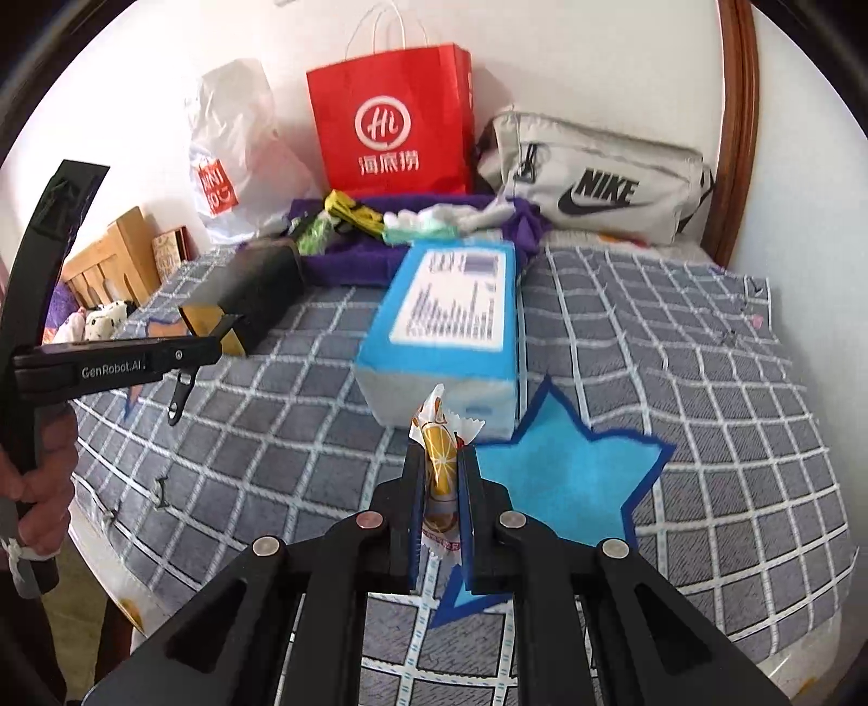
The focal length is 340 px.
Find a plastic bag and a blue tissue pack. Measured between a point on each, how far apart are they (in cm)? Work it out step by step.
Plastic bag: pixel (245, 175), depth: about 37.7 cm
Blue tissue pack: pixel (444, 322), depth: about 19.4 cm
Offset in the image plane: about 39.7 cm
Depth offset = 37.7 - 19.4 = 18.3 cm
Distance = sqrt(offset in the image plane^2 + depth offset^2) = sqrt(39.7^2 + 18.3^2) = 43.7 cm
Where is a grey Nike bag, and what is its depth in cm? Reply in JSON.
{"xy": [589, 180], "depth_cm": 36.8}
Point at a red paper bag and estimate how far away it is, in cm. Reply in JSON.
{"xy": [393, 116], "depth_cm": 37.1}
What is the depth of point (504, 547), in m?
0.073
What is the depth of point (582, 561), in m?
0.066
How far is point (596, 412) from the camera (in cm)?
20.6
